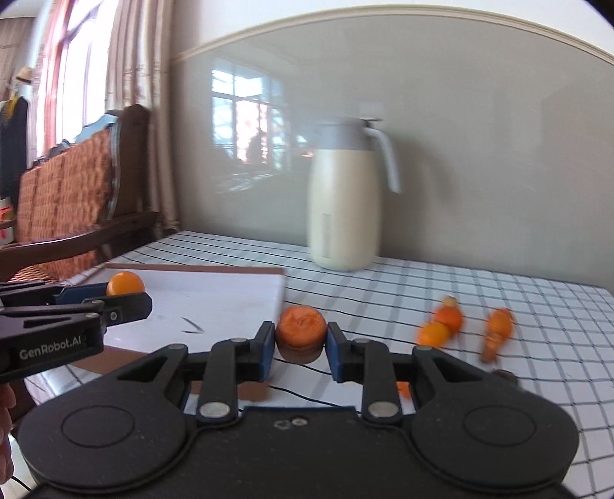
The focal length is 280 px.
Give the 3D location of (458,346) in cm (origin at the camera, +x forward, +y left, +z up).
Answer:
(29.4, -19.0, -10.2)

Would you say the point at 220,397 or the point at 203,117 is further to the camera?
the point at 203,117

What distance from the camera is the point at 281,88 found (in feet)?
1.909

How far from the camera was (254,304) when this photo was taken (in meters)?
0.400

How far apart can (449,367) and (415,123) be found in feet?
1.804

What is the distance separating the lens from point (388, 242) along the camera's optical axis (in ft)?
1.953

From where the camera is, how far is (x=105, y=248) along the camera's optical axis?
652mm

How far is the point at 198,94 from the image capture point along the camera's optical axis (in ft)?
2.221

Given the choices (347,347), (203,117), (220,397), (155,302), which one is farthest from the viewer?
(203,117)

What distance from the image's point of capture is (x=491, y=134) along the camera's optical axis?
0.431m

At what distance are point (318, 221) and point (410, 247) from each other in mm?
221

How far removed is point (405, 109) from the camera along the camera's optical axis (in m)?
0.491

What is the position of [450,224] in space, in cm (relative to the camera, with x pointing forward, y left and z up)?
(52.6, -30.8, 7.5)

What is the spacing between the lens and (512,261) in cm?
48.5

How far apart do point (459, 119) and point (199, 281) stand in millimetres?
560

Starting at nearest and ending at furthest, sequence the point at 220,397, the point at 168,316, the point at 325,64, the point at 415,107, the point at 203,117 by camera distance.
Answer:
the point at 220,397 < the point at 168,316 < the point at 415,107 < the point at 325,64 < the point at 203,117

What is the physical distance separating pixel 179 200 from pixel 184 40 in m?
0.539

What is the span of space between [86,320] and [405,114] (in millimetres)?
594

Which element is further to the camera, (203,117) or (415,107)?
(203,117)

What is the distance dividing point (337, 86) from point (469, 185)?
0.345 metres

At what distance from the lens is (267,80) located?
58.9cm

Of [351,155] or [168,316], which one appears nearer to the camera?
[168,316]

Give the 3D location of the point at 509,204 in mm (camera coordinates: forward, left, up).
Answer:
(457, -421, 115)
